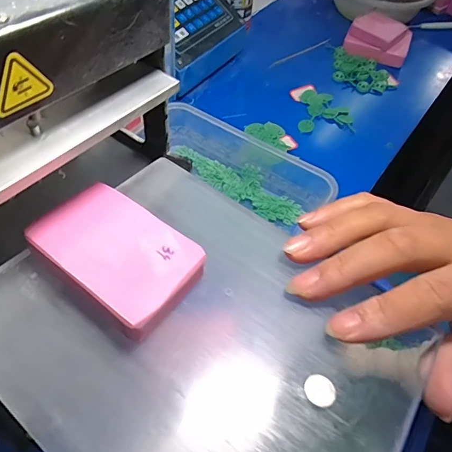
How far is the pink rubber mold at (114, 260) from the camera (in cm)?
18.5
